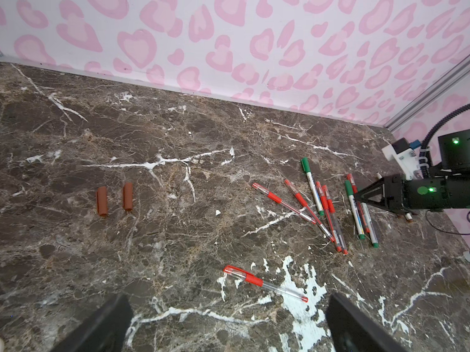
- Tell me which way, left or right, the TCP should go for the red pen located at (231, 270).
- Right.
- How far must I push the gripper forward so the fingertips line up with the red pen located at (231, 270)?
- About 17.1 centimetres.
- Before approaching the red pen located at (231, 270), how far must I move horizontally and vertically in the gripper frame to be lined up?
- Right: 1.0 centimetres / down: 16.6 centimetres.
